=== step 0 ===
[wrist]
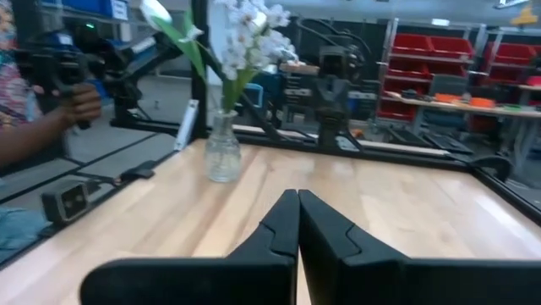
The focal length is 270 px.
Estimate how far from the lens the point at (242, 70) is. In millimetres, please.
442
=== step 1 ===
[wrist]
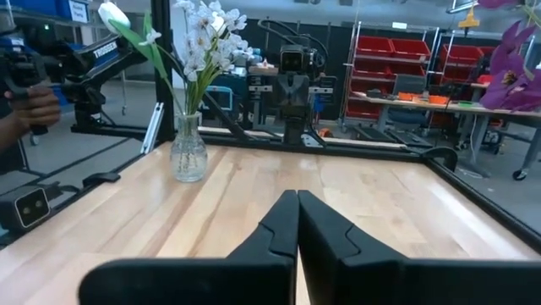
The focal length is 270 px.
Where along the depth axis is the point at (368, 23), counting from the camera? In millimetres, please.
4196
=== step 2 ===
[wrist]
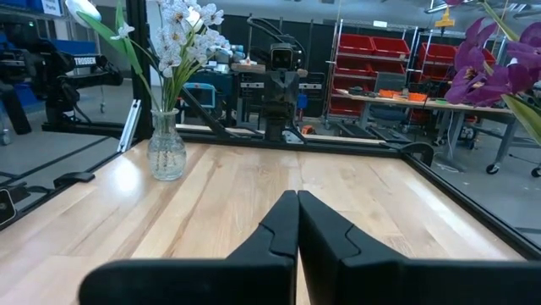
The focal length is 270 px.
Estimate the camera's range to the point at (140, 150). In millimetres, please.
670
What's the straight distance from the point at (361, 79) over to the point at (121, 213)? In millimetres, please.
4283
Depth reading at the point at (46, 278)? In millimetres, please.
292
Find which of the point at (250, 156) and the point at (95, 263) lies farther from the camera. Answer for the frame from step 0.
point at (250, 156)
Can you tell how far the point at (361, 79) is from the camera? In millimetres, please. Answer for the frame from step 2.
4189
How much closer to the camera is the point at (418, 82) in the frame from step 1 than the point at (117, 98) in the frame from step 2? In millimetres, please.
817
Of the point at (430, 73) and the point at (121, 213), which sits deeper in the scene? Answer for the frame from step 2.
point at (430, 73)
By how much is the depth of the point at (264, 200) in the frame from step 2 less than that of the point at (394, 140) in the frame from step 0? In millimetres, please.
1747
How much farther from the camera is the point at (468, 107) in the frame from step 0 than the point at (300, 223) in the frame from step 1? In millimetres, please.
2555
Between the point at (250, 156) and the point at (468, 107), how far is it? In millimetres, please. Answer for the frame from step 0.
2819
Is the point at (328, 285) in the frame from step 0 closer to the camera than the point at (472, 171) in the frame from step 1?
yes
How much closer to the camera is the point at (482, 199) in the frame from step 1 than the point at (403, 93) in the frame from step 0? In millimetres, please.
2537
